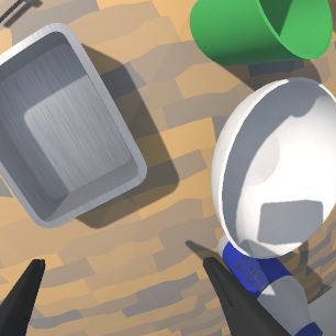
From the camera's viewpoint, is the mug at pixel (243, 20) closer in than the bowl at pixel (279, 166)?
Yes
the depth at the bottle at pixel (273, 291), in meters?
Approximately 0.197 m.
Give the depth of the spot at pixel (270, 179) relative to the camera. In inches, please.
The spot at pixel (270, 179) sits about 11.2 in away.
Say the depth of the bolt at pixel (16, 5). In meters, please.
0.153 m from the camera.
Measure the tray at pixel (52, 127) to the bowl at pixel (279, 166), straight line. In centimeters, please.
roughly 25.7 cm
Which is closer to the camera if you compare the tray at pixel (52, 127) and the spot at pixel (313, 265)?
The closer one is the tray at pixel (52, 127).
